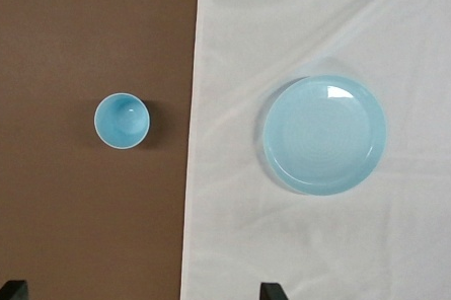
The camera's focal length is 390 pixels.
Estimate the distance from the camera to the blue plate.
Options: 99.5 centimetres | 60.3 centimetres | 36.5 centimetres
60.3 centimetres
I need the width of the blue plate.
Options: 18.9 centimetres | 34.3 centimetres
18.9 centimetres
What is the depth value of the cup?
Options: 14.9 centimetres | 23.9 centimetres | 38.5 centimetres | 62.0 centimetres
62.0 centimetres
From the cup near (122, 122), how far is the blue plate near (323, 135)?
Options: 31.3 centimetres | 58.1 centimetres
31.3 centimetres
